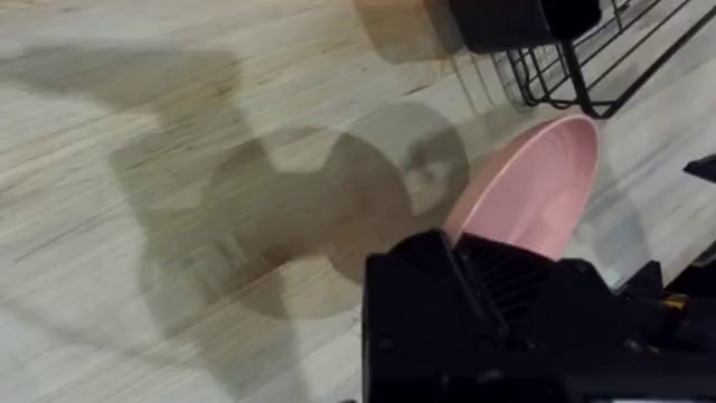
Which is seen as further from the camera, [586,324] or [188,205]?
[188,205]

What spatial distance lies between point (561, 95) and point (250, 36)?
366 millimetres

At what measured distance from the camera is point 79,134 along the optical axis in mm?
269

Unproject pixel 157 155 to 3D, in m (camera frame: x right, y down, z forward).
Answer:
(-0.141, -0.036, 0.291)

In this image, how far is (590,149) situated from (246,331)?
11.19 inches

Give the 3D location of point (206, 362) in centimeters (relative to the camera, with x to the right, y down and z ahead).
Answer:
(-12.0, 12.6, 32.9)

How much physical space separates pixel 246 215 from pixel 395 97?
171 mm

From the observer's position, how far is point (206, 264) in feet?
1.044

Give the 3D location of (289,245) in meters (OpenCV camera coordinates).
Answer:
(-0.056, 0.034, 0.348)

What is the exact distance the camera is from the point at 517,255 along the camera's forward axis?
0.162m

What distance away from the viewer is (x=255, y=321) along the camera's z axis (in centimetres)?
34.4

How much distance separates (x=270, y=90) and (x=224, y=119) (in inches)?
1.70

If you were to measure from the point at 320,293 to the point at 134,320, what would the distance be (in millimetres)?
148

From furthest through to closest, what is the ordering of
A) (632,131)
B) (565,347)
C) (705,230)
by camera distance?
(705,230) → (632,131) → (565,347)

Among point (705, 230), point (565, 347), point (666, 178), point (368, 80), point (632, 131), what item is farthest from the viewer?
point (705, 230)

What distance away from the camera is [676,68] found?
1.928 ft

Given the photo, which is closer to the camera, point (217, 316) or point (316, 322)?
point (217, 316)

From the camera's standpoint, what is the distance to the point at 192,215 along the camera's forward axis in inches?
12.14

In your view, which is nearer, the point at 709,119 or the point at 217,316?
the point at 217,316

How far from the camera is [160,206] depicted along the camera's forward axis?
29.7 centimetres

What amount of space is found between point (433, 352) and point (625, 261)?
607mm

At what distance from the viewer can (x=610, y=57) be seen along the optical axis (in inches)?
20.20

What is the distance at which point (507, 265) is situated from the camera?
15.8 centimetres
